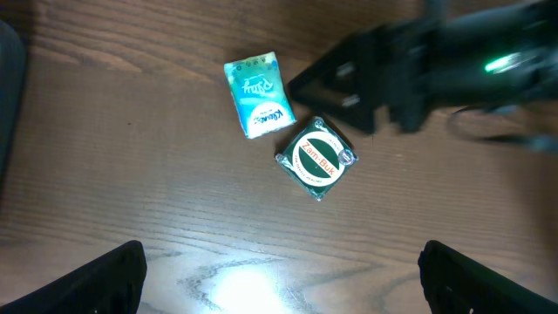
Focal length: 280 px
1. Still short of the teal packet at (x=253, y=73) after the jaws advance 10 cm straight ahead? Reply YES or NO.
YES.
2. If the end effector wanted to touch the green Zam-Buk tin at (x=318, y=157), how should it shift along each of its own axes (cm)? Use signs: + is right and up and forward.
(3.8, -5.6, 19.1)
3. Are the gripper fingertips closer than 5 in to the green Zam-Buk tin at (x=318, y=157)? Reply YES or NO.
NO.
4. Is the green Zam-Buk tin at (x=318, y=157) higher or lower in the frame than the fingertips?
Higher.
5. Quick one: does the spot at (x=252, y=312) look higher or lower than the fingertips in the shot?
Lower.
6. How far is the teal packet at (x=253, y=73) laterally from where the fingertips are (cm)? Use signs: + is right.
-2.7
